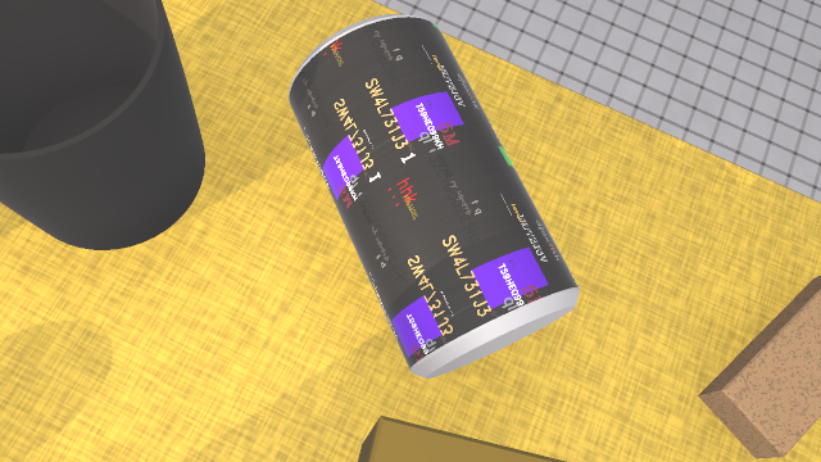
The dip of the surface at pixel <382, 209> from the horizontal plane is 45°.
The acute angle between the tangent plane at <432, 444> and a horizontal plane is 0°.
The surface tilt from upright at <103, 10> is 2°.
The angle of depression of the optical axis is 70°.
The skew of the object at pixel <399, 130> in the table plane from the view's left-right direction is 65°.
